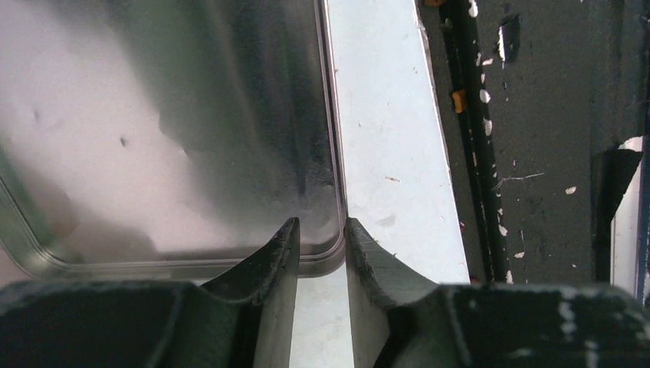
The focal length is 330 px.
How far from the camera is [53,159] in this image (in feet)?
0.536

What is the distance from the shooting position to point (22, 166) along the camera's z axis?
167mm

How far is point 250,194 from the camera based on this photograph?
163 millimetres

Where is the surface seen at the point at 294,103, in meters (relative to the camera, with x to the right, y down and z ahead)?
(-0.014, -0.035, 0.142)

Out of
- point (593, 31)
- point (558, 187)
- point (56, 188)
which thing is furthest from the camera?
point (56, 188)

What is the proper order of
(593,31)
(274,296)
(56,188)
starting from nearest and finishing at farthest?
(274,296), (593,31), (56,188)

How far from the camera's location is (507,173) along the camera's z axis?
146 mm

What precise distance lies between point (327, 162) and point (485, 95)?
0.072 m

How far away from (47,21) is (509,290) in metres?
0.186

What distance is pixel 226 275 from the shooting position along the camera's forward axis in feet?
0.273

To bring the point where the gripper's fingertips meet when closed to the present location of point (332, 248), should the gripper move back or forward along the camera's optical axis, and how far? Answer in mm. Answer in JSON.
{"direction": "forward", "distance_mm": 23}

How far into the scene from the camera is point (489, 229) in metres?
0.160

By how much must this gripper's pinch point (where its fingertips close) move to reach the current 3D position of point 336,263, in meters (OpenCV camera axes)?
(0.008, 0.024, 0.026)

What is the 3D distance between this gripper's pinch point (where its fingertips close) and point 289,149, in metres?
0.037

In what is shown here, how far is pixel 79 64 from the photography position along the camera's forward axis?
5.56 inches

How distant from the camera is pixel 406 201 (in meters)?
0.158

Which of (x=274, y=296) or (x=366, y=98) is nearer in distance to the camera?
(x=274, y=296)

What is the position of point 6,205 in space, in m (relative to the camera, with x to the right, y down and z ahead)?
(-0.174, 0.011, 0.177)

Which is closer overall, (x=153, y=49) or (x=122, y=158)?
(x=153, y=49)

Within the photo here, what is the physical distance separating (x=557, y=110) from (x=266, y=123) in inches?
4.77

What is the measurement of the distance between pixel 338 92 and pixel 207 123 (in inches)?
2.39

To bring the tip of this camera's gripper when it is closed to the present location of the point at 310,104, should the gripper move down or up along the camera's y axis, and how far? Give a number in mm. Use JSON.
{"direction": "up", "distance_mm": 52}

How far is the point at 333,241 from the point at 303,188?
1.32 inches

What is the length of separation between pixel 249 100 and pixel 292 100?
19 millimetres

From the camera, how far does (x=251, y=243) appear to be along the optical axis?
176mm

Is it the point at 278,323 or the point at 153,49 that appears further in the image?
the point at 153,49

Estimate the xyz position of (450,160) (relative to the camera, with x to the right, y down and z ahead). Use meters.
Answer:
(0.055, -0.011, 0.148)
